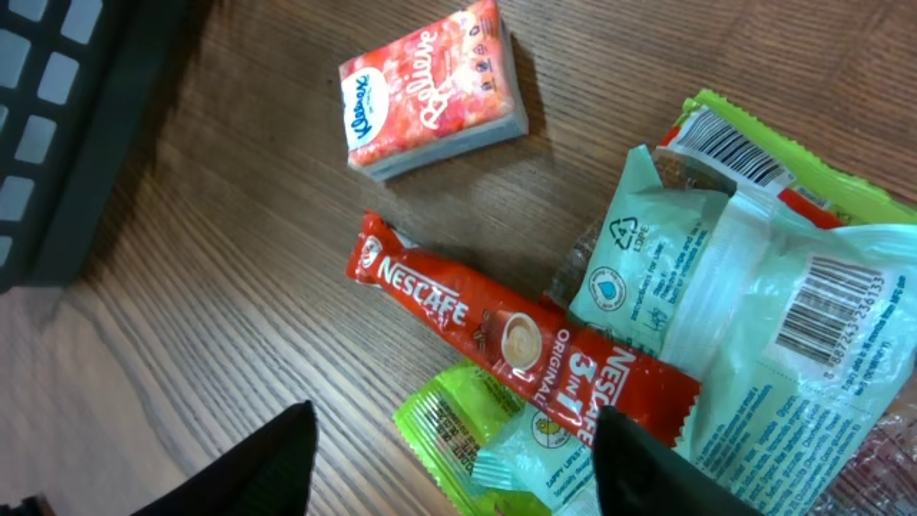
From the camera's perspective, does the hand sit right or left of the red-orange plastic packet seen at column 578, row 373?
left
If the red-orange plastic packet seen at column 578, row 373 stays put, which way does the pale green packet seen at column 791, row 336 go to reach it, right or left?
left
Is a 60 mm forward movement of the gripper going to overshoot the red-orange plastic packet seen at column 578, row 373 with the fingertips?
yes
